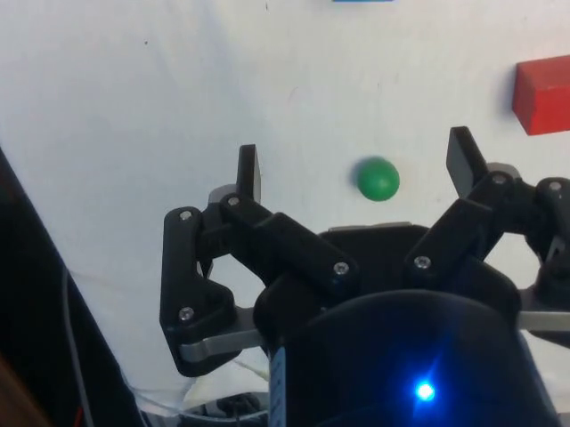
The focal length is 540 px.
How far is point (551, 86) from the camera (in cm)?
46.2
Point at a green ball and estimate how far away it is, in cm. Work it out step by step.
Location: (378, 177)
Edges: (378, 157), (378, 200)
Span in the image = 200 − 157 = 43 px
Real span ≈ 4.4 cm
Distance from the camera = focal length × real span / span in the image = 540 × 4.4 / 43 = 55.3 cm
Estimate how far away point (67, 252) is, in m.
0.660
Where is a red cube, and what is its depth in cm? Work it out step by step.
Location: (541, 98)
Edges: (541, 60), (541, 133)
Span in the image = 133 − 60 = 73 px
Real span ≈ 6.7 cm
Distance from the camera = focal length × real span / span in the image = 540 × 6.7 / 73 = 49.6 cm
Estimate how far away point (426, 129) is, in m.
0.544
